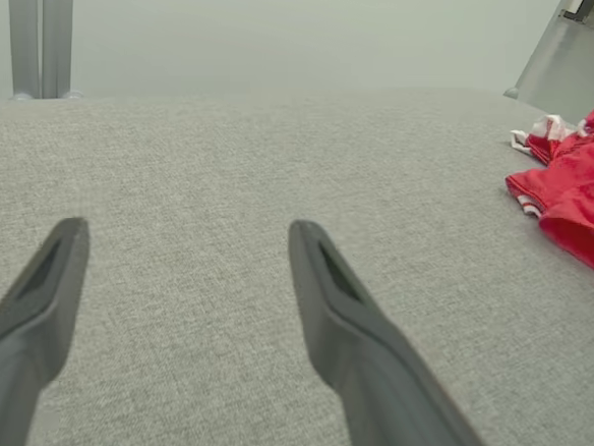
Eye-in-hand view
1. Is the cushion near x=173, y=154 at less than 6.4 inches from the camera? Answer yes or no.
no
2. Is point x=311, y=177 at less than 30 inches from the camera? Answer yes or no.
yes
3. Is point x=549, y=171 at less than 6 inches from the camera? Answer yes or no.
no
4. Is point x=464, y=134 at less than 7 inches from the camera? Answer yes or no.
no
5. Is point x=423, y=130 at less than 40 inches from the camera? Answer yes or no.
yes
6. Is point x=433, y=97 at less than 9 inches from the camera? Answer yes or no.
no
